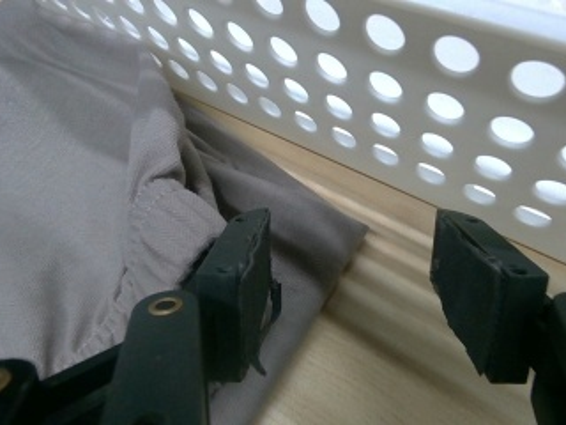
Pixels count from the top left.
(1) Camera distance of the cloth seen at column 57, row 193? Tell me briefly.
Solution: 145 millimeters.
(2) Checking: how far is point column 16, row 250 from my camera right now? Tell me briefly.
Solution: That's 130 millimeters.
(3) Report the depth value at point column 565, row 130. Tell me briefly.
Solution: The camera is 68 millimeters from point column 565, row 130.
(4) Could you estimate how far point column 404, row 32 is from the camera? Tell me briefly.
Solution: Its depth is about 72 millimeters.
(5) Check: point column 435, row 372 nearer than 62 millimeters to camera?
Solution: no
